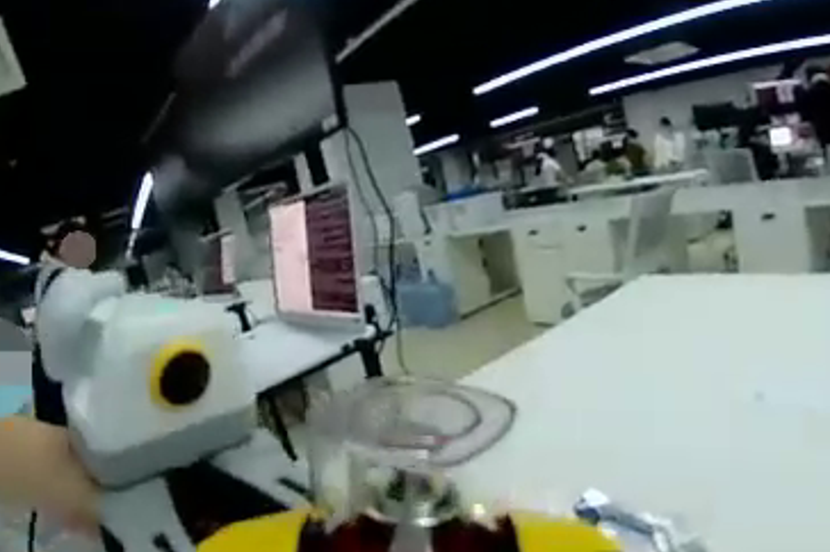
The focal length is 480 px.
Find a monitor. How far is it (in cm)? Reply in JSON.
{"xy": [311, 233], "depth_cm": 83.4}
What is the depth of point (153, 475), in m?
0.154
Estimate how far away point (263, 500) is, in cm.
17.5
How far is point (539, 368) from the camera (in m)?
0.772
